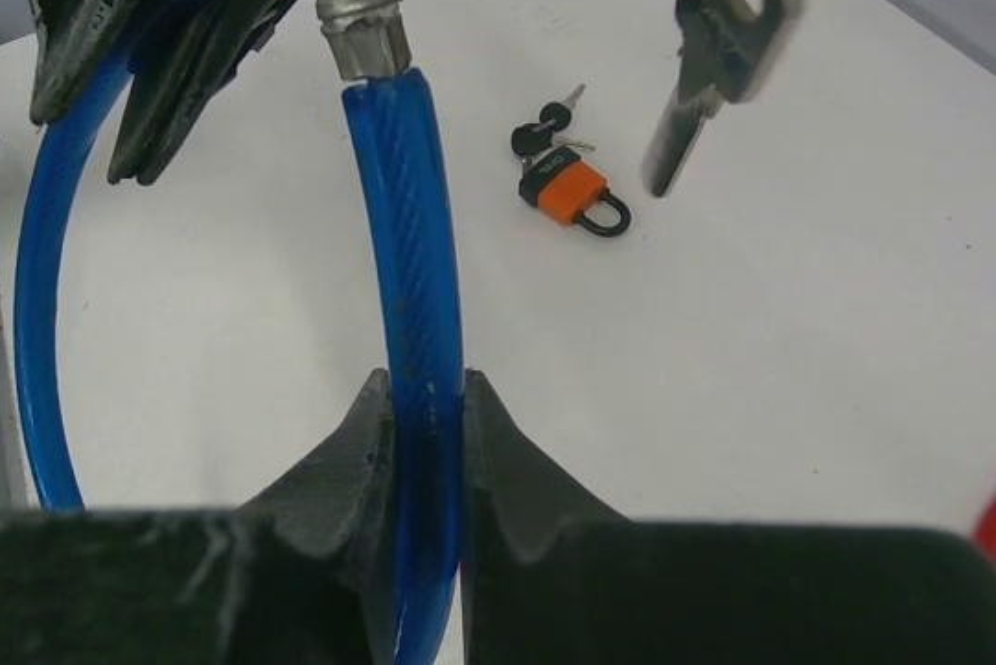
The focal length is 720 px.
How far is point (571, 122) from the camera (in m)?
0.526
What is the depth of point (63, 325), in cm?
48.2
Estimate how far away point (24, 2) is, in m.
0.723
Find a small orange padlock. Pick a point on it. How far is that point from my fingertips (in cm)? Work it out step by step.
Where the fingertips would meet: pixel (432, 386), depth ≈ 14.9 cm
Small orange padlock: pixel (560, 185), depth ≈ 46.9 cm
Forward = object depth - fingertip depth = 46.9 - 14.9 = 32.0 cm
Right of the fingertips ≈ 8.1 cm
Down from the fingertips ≈ -9.4 cm
Straight-line distance = √(forward² + right² + down²) = √(32.0² + 8.1² + (-9.4)²) = 34.3 cm
